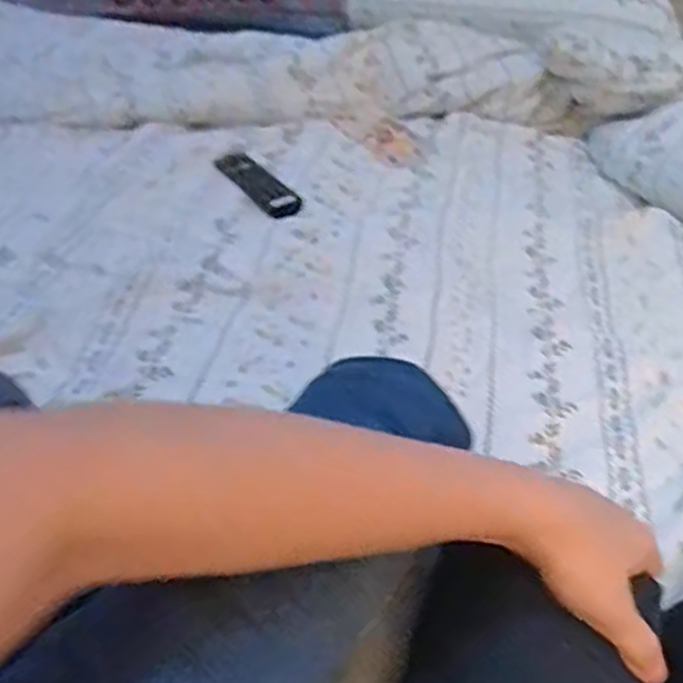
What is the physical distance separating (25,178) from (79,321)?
1.269 ft

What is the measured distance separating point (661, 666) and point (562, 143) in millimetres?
894

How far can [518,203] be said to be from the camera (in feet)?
3.205

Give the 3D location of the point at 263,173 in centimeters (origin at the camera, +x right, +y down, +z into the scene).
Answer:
(-9.0, -20.2, 104.6)

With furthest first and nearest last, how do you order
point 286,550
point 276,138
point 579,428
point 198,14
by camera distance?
1. point 198,14
2. point 276,138
3. point 579,428
4. point 286,550

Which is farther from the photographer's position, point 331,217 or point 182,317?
point 331,217

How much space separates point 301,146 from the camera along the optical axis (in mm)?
1131

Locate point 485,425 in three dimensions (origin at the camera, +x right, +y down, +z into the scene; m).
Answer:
(0.122, 0.070, 0.657)

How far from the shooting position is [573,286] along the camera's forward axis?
82.3 centimetres

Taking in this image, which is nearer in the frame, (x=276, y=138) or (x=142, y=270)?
(x=142, y=270)

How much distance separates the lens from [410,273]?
85.3 centimetres

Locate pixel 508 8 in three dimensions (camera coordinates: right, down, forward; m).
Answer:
(0.306, -0.588, 1.492)

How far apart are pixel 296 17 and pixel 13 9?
1.827 ft

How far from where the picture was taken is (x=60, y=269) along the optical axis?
890mm

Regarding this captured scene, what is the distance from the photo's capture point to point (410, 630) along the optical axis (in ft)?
1.295

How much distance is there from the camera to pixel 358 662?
0.390 m

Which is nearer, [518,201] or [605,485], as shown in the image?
[605,485]

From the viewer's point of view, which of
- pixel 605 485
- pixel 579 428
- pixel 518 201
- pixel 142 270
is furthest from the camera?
pixel 518 201

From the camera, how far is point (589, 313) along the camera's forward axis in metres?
0.780

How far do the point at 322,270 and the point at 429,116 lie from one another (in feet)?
1.465

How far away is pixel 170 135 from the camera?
1.123m

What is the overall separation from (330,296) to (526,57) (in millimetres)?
595

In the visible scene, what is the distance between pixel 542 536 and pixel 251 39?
4.013 feet
